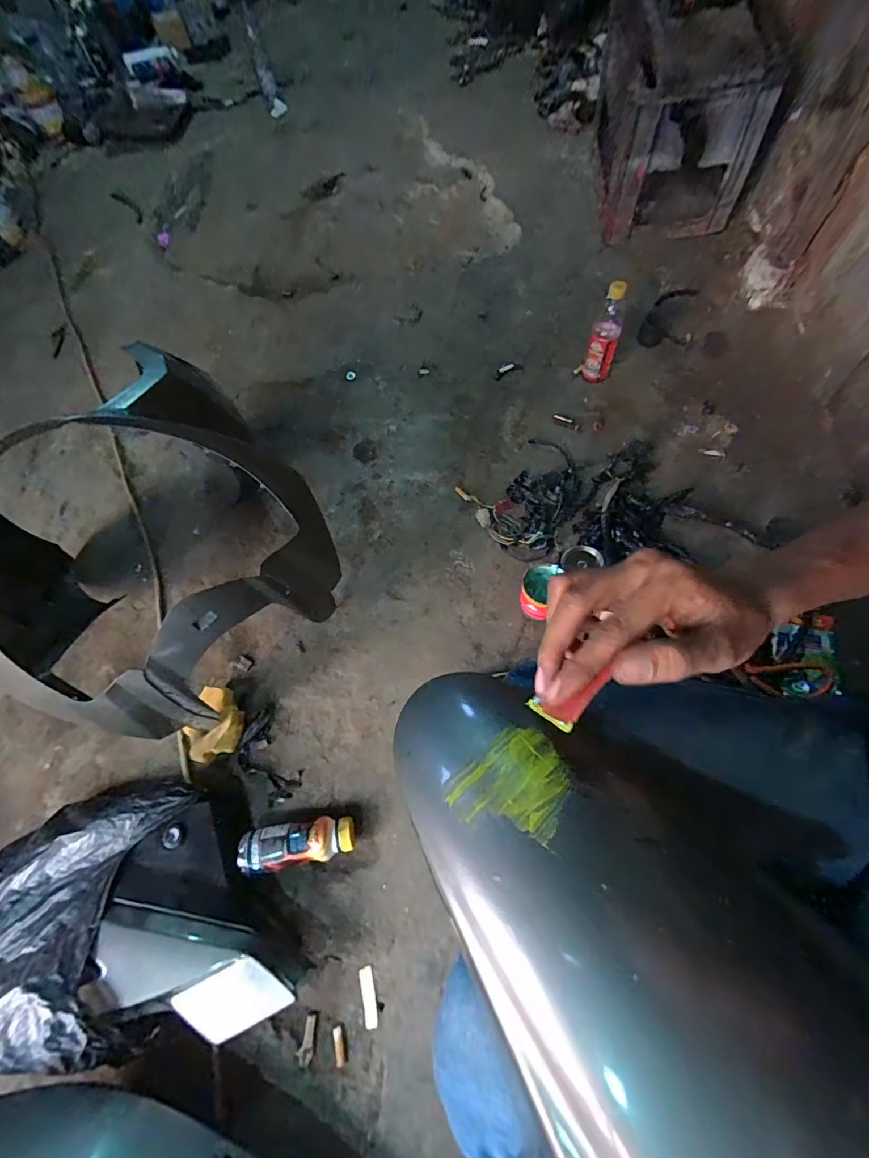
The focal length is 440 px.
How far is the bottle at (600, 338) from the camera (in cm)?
87.4
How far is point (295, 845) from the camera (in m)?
0.570
